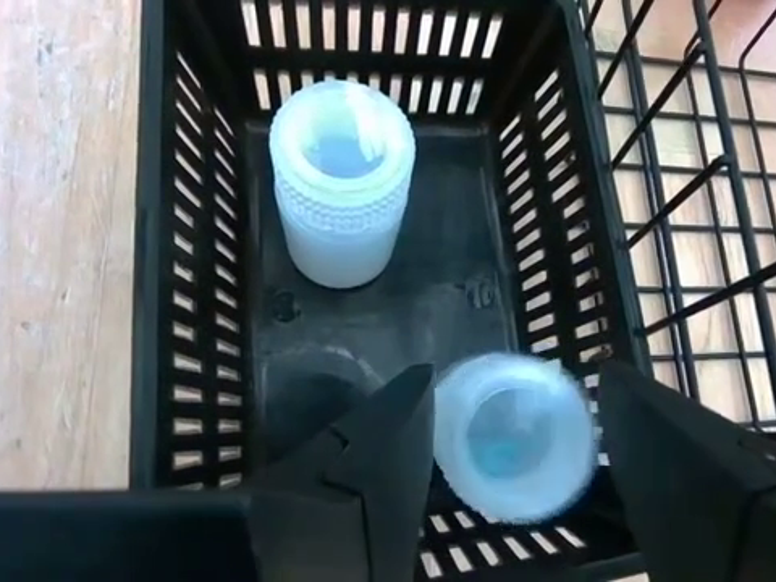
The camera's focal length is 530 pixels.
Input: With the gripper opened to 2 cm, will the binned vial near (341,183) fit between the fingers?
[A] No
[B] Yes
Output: [A]
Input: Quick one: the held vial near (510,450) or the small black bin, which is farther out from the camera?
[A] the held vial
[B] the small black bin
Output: [B]
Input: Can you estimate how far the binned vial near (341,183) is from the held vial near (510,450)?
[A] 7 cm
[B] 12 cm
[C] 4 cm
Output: [A]
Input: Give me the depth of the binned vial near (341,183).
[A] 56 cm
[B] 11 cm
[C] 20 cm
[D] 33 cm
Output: [B]
